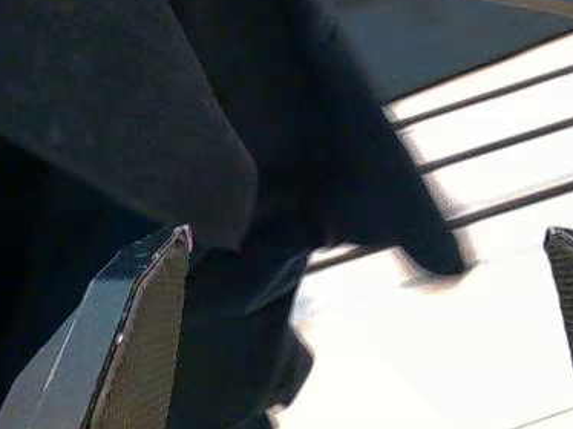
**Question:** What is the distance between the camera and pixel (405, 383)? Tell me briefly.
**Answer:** Seen from the camera, pixel (405, 383) lies at a depth of 0.760 metres.

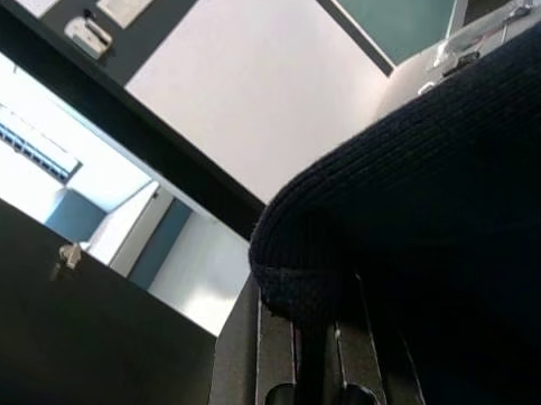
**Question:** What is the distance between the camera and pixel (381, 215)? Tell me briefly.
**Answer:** Seen from the camera, pixel (381, 215) lies at a depth of 0.076 metres.

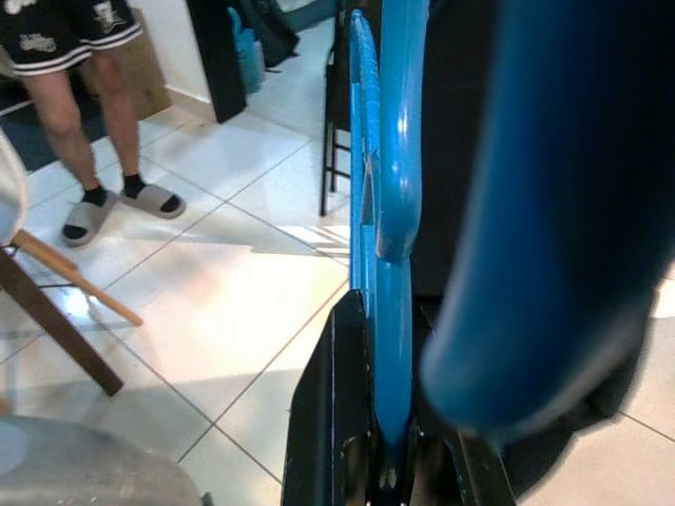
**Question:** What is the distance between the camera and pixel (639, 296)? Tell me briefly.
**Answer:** Seen from the camera, pixel (639, 296) lies at a depth of 0.062 metres.

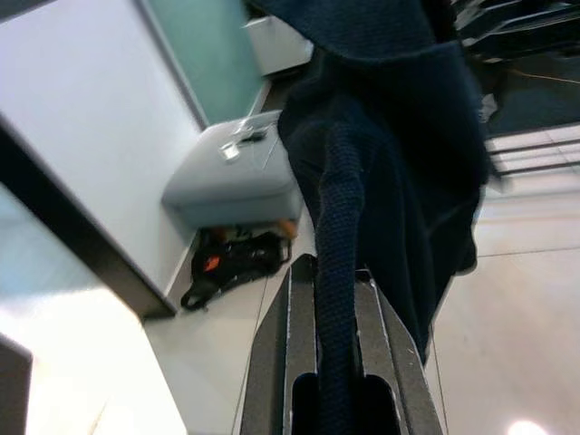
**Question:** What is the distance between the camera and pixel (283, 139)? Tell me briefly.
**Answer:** Seen from the camera, pixel (283, 139) lies at a depth of 0.149 metres.

